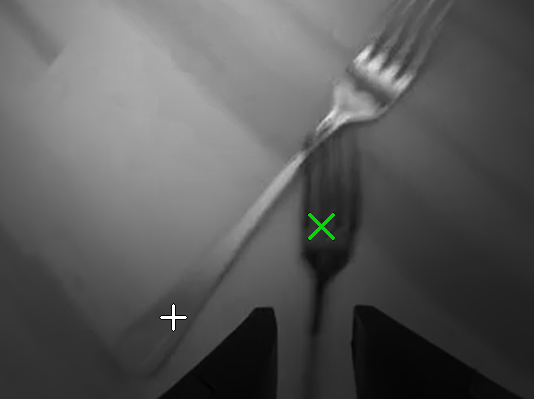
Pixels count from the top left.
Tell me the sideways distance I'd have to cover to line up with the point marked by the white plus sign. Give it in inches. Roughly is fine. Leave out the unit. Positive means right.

-2

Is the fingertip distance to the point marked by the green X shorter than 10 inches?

Yes.

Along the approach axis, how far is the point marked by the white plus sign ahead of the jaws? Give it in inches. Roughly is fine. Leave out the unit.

4

